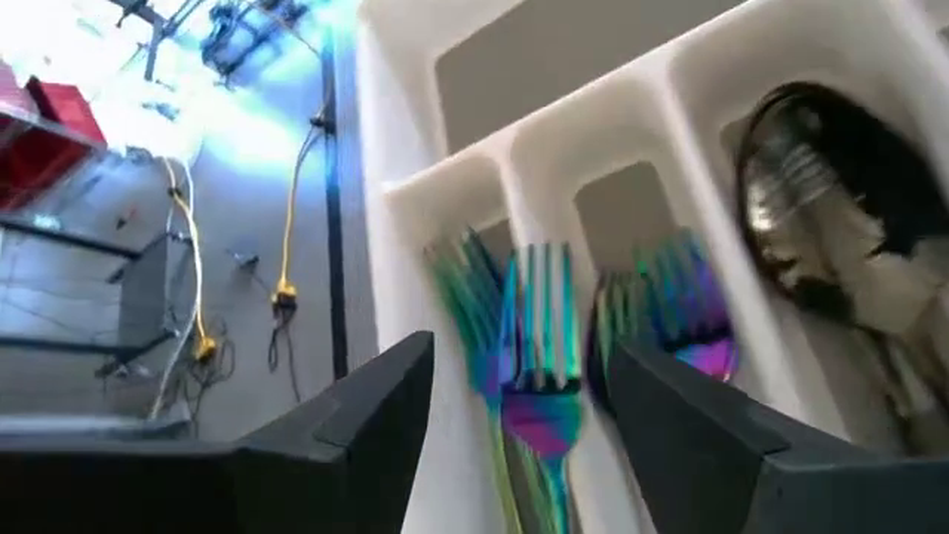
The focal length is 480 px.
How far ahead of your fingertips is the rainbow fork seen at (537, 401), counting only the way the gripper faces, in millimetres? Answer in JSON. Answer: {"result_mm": 41}
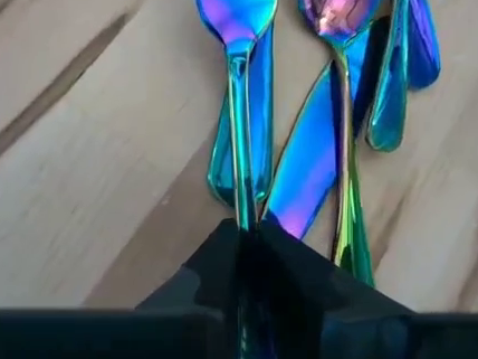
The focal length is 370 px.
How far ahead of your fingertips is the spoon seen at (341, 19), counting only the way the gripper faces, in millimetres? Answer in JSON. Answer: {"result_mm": 32}
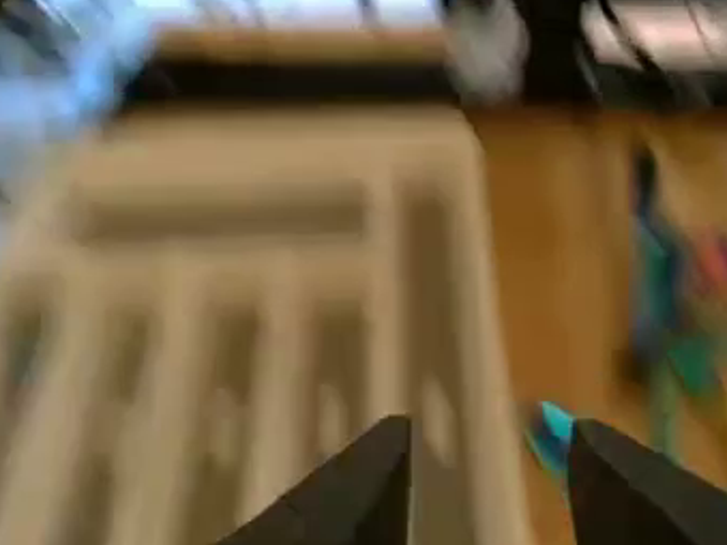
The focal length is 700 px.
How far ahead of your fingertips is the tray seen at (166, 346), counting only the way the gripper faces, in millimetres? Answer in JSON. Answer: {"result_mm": 283}
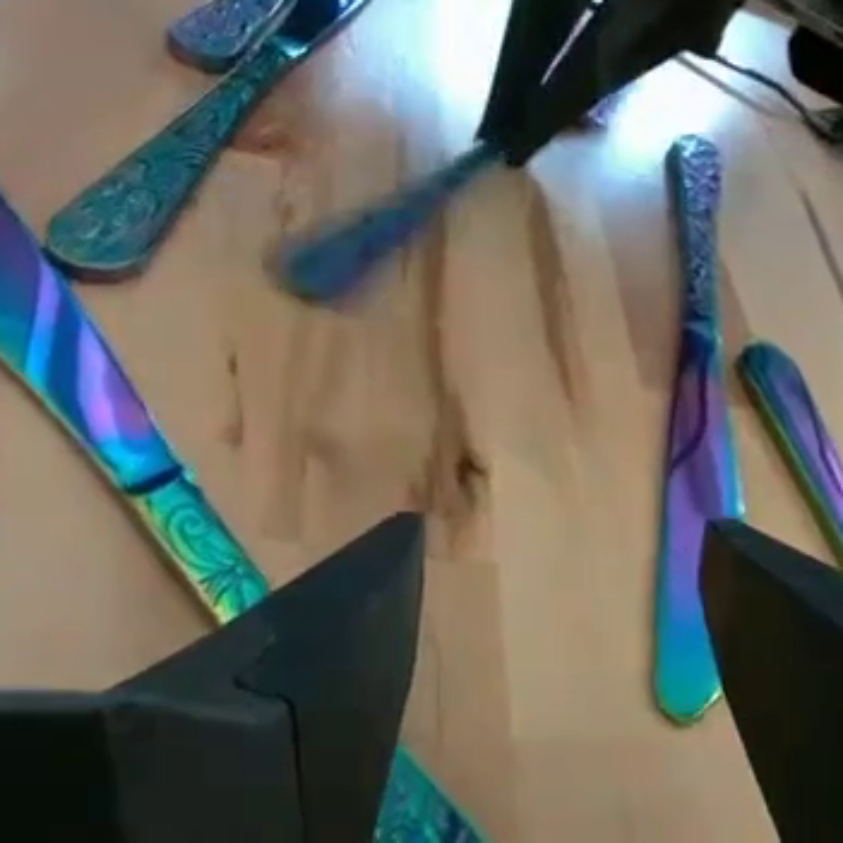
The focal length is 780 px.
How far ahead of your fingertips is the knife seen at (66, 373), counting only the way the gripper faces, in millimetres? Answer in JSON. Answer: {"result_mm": 39}
